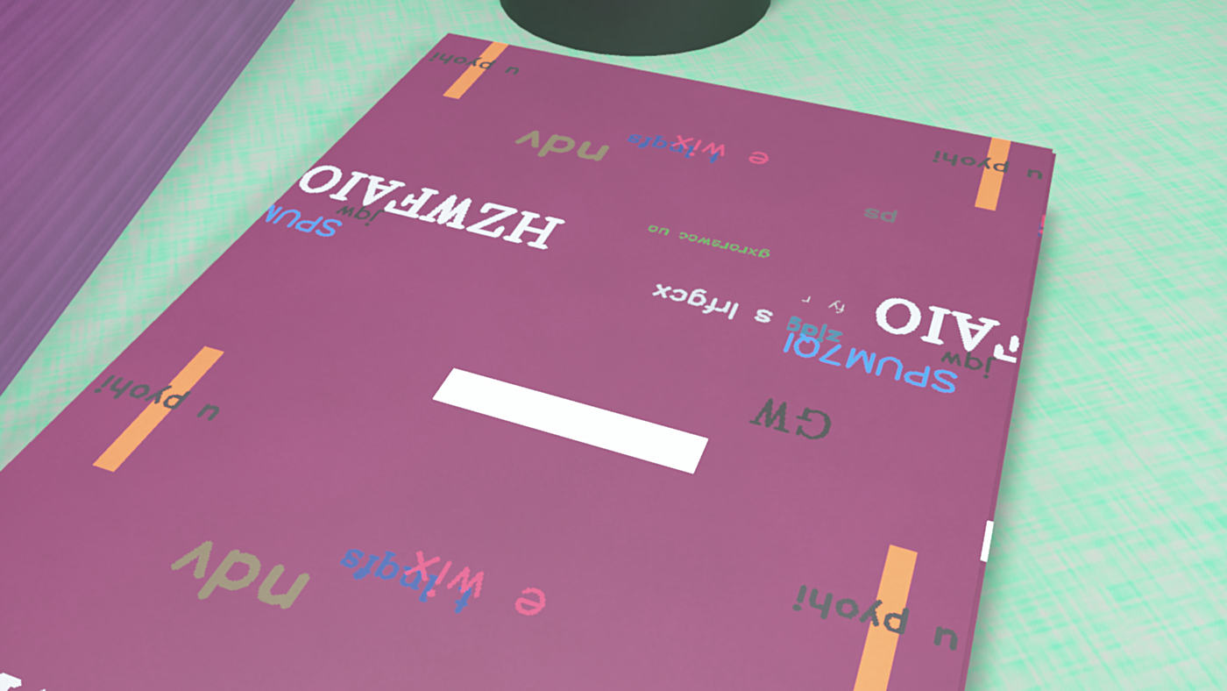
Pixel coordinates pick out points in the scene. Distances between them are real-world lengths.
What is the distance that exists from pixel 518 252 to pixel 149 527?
0.09m

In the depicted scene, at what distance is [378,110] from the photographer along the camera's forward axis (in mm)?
271

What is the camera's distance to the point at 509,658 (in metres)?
0.16

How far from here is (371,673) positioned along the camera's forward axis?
6.33 inches

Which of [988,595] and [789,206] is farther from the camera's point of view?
[789,206]

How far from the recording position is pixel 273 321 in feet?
0.71

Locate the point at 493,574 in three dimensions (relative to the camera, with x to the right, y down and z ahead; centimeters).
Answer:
(-1.8, 3.5, 17.3)

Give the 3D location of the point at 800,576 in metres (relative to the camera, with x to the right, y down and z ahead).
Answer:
(0.028, 0.035, 0.173)

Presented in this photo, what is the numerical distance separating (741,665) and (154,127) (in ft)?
0.67

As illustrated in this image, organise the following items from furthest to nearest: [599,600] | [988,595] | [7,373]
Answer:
[7,373]
[988,595]
[599,600]

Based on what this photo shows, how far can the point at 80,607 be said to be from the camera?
0.554 ft

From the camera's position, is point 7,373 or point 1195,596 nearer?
point 1195,596

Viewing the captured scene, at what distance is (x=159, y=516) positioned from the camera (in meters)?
0.18

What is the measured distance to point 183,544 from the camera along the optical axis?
17.7 cm

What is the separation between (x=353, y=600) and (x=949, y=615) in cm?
8.8

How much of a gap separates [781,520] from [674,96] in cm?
13.0

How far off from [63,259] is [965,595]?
198 millimetres

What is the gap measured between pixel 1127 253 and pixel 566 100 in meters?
0.14

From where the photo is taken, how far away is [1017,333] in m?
0.21

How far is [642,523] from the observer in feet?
0.59

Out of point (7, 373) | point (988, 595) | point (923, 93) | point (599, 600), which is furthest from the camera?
point (923, 93)

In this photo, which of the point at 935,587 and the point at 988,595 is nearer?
the point at 935,587

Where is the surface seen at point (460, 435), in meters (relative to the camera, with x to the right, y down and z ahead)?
(-0.026, 0.015, 0.194)
